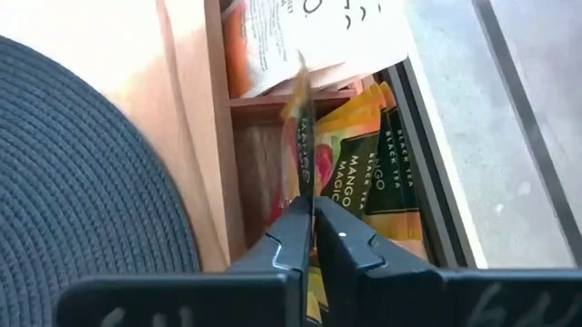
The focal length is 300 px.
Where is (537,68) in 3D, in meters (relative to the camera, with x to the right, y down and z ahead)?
(1.112, -0.420, 1.317)

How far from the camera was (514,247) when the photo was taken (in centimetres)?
113.6

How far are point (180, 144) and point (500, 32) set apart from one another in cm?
162.8

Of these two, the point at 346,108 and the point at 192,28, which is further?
the point at 192,28

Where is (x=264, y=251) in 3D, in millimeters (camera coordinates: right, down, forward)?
(-6, 20, 66)

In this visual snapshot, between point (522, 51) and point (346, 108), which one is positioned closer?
point (346, 108)

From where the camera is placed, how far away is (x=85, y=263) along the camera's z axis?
164 millimetres

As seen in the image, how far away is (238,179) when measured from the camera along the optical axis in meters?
0.18

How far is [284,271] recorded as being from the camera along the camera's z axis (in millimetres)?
58

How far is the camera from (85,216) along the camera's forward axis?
168mm

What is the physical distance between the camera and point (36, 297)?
0.16 metres

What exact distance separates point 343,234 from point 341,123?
2.92 inches

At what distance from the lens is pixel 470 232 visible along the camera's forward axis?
0.630 feet

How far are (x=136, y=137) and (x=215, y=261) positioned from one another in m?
0.09

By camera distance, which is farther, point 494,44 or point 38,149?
point 494,44

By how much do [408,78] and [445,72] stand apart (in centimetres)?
121.8

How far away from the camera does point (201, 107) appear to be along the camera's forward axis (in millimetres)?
194

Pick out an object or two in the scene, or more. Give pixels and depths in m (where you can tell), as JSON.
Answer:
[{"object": "small brown wooden compartment box", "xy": [202, 118], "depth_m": 0.193}, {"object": "thin yellow tea sachet", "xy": [305, 155]}]
